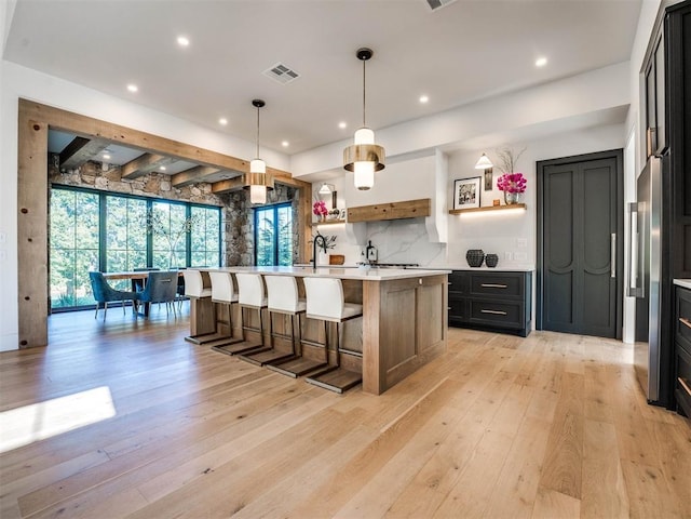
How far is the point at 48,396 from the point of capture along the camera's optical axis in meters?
2.53

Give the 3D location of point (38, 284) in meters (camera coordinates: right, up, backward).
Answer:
(-3.48, -0.29, -3.87)

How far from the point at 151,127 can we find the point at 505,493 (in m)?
5.63

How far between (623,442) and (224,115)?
562cm

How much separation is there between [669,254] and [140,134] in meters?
5.82

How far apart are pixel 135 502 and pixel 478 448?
1658mm

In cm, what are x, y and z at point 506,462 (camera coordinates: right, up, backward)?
(81, -102, -173)

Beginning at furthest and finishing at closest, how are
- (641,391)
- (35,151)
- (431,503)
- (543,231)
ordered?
(543,231)
(35,151)
(641,391)
(431,503)

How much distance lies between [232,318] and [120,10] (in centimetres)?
321

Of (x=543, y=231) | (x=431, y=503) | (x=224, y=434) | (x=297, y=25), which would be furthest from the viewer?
(x=543, y=231)

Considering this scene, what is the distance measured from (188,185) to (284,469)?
7.92 meters

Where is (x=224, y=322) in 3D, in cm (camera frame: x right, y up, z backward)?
(-156, -81, -438)

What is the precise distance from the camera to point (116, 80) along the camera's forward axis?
410 cm

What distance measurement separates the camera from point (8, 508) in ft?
4.58

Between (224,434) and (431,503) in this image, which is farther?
(224,434)

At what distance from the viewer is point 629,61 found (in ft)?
11.9

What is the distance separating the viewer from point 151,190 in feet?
25.1

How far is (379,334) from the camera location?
2.58 m

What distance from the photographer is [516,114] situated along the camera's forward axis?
14.1ft

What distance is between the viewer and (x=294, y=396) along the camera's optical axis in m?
2.55

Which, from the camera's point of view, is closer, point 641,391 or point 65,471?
point 65,471

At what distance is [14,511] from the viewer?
4.53 feet

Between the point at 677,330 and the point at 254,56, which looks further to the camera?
the point at 254,56
